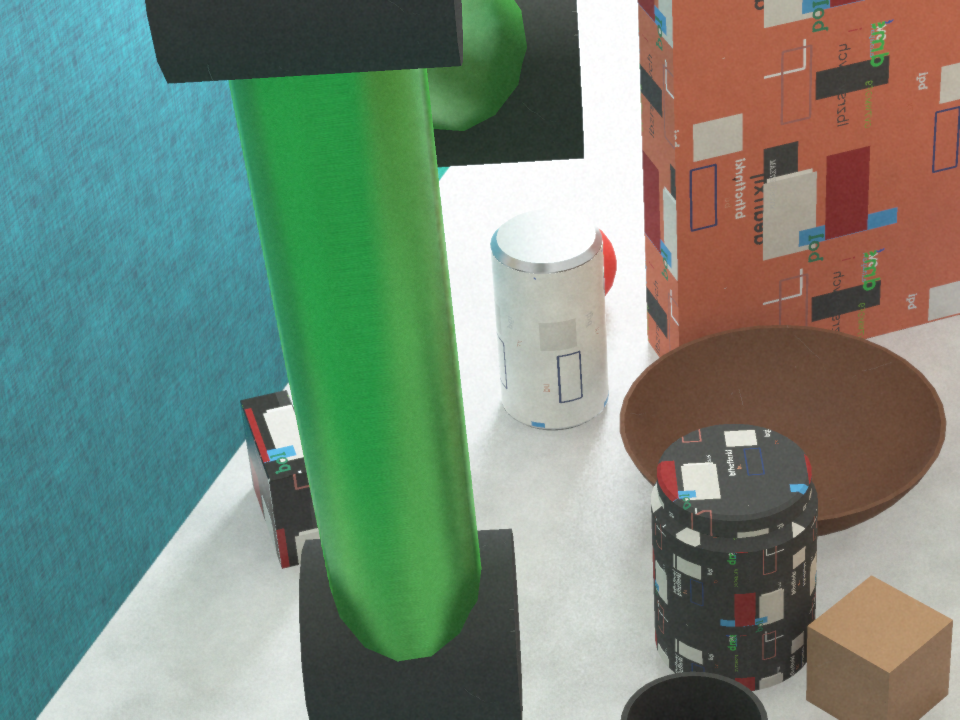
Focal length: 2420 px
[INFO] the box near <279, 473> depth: 1.35 meters.
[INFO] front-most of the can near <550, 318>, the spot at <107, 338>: The can near <550, 318>.
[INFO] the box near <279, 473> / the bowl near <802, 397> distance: 0.33 meters.
